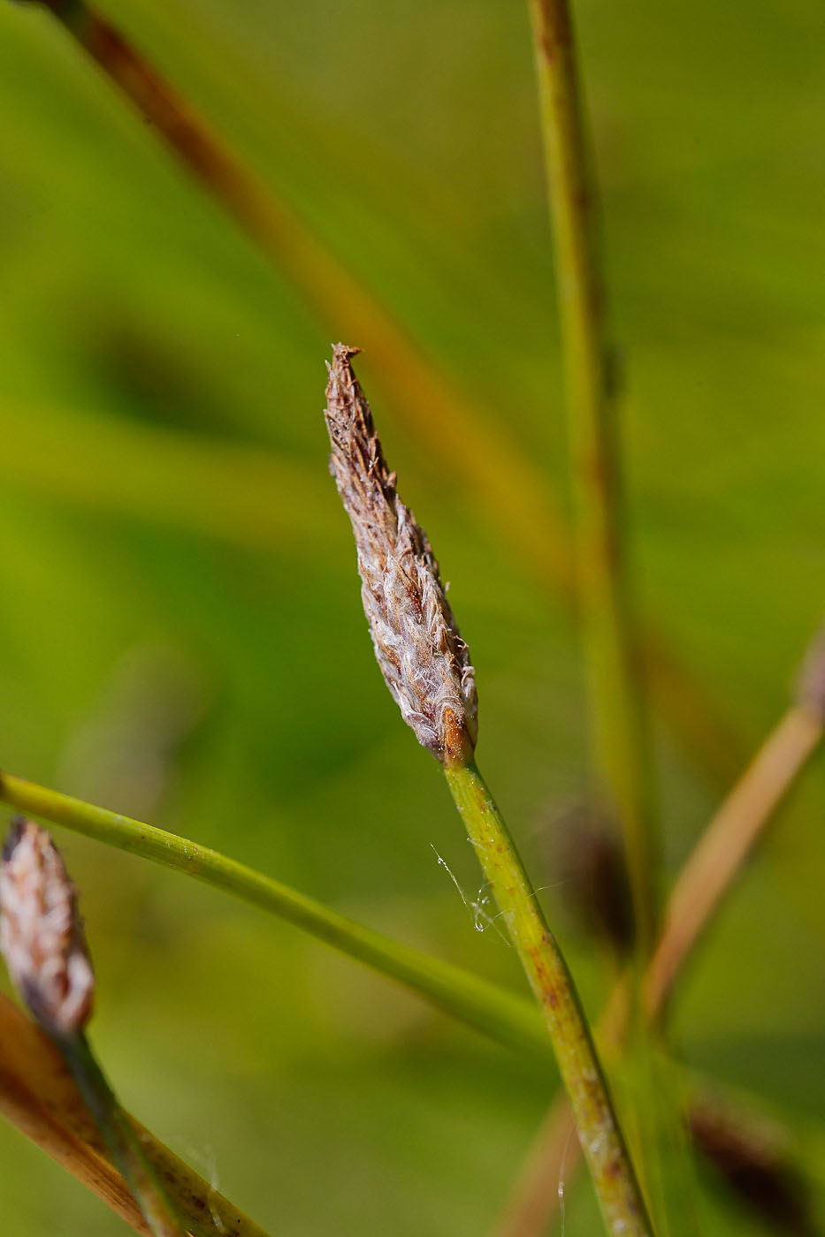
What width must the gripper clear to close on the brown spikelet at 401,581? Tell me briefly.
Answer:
0.3 cm wide.
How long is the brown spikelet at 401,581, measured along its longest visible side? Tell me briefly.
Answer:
1.6 cm end to end.
